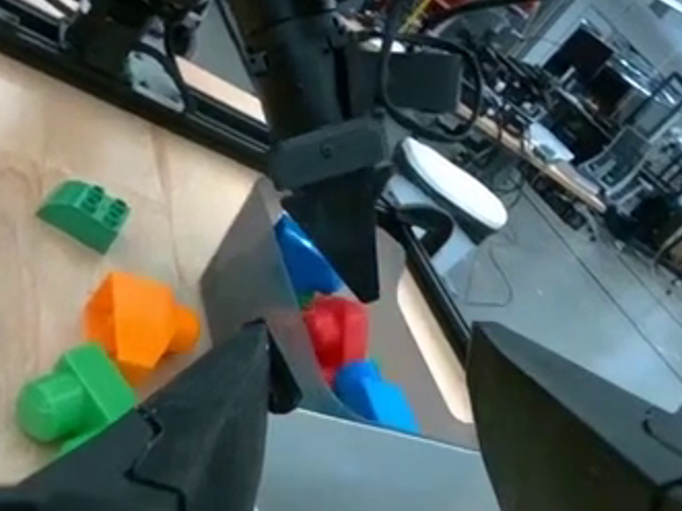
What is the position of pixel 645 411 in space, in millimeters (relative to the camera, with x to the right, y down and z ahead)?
(33, 17, 75)

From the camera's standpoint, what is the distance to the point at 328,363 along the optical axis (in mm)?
375

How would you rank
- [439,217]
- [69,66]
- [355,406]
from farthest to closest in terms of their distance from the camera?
1. [439,217]
2. [69,66]
3. [355,406]

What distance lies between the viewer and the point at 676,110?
484.5 cm

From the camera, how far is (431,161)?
219.9 cm

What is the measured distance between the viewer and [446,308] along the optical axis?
669 millimetres

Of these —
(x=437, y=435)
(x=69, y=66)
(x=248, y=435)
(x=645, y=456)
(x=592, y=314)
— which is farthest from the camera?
(x=592, y=314)

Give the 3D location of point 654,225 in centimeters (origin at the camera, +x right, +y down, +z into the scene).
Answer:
(227.6, -22.2, 498.2)

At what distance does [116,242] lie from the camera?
0.419 m

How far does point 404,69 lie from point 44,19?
0.336 meters

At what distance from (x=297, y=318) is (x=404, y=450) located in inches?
3.23

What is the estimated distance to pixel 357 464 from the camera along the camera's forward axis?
31.9 cm

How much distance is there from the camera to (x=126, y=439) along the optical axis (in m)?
0.065

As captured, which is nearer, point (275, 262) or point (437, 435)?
point (275, 262)

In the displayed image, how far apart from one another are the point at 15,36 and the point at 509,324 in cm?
302.3

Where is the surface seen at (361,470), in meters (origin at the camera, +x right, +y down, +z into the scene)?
(0.009, 0.103, 0.324)

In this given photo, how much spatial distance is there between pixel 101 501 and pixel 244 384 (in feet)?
0.130

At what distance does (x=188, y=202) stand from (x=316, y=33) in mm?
213

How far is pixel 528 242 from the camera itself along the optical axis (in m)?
4.539

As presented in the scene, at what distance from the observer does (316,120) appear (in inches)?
13.64

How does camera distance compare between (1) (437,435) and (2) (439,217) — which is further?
(2) (439,217)

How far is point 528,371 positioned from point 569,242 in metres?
5.131

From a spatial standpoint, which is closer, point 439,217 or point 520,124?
point 439,217
